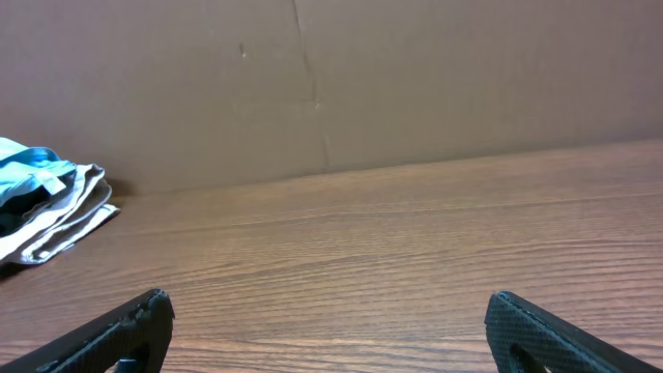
the point at (x=232, y=197) depth (from camera): 63.4 cm
distance camera to the point at (x=427, y=152): 61.8 cm
the point at (x=199, y=230) compared to the point at (x=170, y=349), nearer: The point at (x=170, y=349)
more distant of the point at (x=421, y=194) / the point at (x=377, y=141): The point at (x=377, y=141)
the point at (x=539, y=281) range from camera: 32.7 cm
